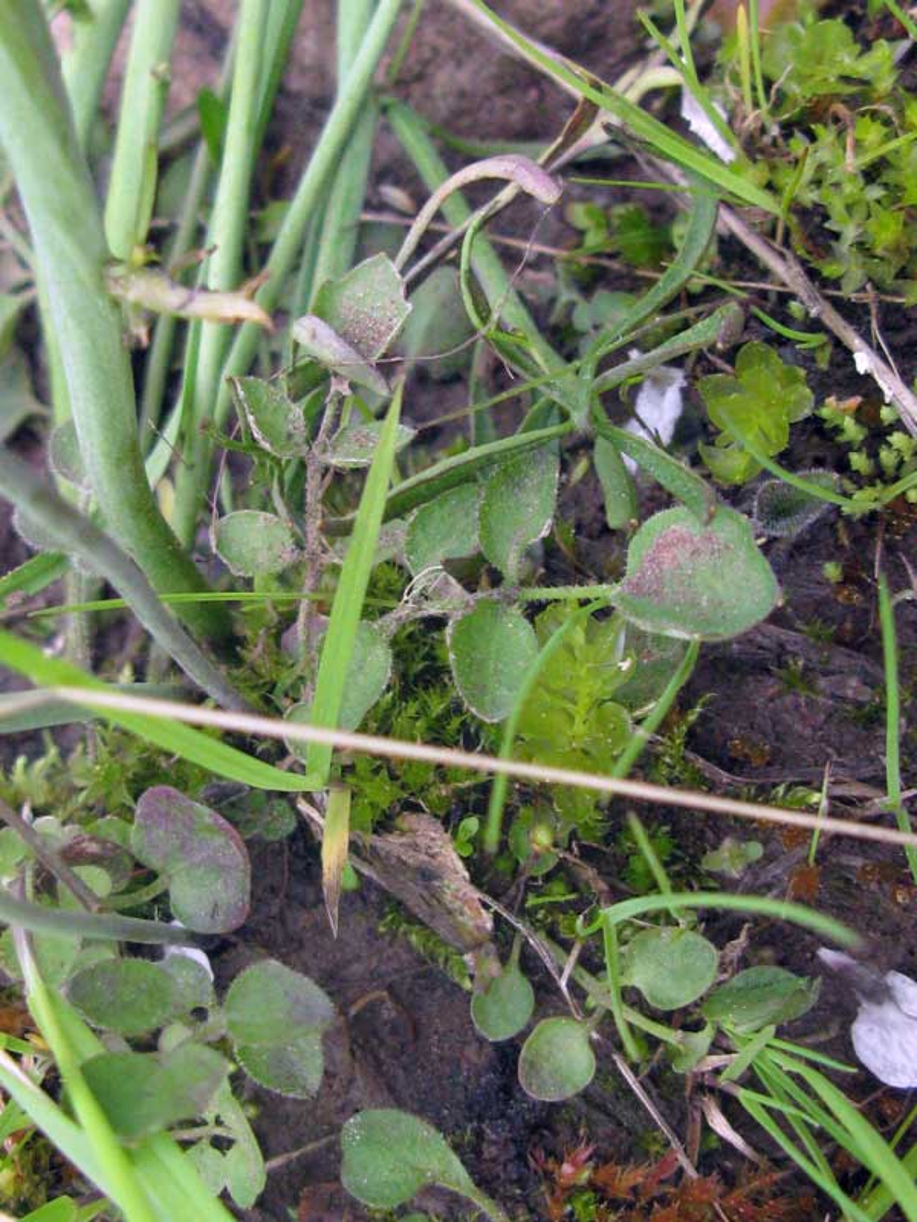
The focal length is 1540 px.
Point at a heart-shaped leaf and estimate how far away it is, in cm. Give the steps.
Pixel: (697, 576)
Edges: (627, 572), (777, 584)
Size in the image = √((777 − 627)² + (584 − 572)²) = 150 px
True size ≈ 1.0 cm
Depth = focal length × true size / size in the image = 1540 × 1.0 / 150 = 10.3 cm
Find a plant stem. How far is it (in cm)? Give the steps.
Pixel: (656, 714)
Edges: (618, 776), (699, 642)
Size in the image = √((699 − 618)² + (776 − 642)²) = 157 px
True size ≈ 1.1 cm
Depth = focal length × true size / size in the image = 1540 × 1.1 / 157 = 10.8 cm
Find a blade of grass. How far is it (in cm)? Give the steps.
Pixel: (352, 591)
Edges: (321, 787), (401, 384)
Size in the image = √((401 − 321)² + (787 − 384)²) = 411 px
True size ≈ 2.8 cm
Depth = focal length × true size / size in the image = 1540 × 2.8 / 411 = 10.5 cm
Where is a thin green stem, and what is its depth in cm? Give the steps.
Pixel: (517, 714)
Edges: (486, 851), (590, 604)
Size in the image = √((590 − 486)² + (851 − 604)²) = 268 px
True size ≈ 1.8 cm
Depth = focal length × true size / size in the image = 1540 × 1.8 / 268 = 10.3 cm
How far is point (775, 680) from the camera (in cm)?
12.7
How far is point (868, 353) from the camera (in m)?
0.127
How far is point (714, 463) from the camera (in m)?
0.126
